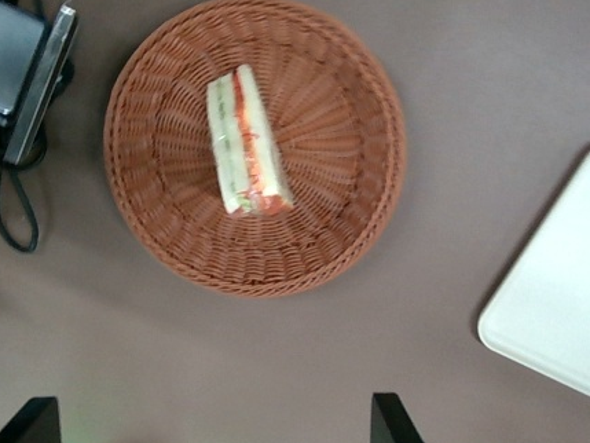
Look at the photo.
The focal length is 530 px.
Which of the sandwich and point column 585, row 257 is the camera farther from?
Answer:
point column 585, row 257
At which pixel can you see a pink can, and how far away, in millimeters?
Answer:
no pink can in this image
